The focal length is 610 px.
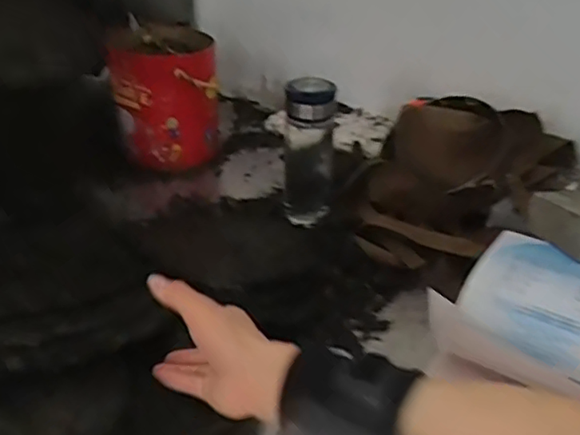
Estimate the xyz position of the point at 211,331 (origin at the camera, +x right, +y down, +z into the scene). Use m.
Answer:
(-0.055, 0.080, 0.428)

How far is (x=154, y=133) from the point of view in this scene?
924 mm

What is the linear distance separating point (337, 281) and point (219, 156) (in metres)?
0.365

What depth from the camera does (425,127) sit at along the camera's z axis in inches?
32.36

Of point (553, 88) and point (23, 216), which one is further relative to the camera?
point (553, 88)

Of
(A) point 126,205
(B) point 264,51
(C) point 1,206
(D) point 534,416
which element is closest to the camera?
(D) point 534,416

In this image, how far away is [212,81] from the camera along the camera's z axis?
3.060 ft

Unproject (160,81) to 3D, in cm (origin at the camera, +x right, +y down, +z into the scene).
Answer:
(-18.7, -19.5, 88.0)

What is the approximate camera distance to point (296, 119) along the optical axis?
29.76 inches

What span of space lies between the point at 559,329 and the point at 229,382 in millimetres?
347

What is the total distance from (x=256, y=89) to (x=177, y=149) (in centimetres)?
28.8

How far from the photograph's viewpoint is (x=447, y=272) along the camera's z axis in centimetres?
74.5

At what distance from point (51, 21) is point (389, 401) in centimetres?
126.0

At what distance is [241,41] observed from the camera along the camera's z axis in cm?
111.5

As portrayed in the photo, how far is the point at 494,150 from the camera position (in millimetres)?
815

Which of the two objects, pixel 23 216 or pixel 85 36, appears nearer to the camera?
pixel 23 216

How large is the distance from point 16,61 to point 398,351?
1.693 ft

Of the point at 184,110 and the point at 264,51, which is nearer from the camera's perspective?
the point at 184,110

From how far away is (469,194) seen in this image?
2.608 feet

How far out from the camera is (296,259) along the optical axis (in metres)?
0.712

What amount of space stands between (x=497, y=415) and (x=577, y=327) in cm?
31.7

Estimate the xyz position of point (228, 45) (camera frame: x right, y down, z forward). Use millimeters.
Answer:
(-117, -324, 1148)

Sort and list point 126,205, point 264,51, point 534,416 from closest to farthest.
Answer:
point 534,416
point 126,205
point 264,51
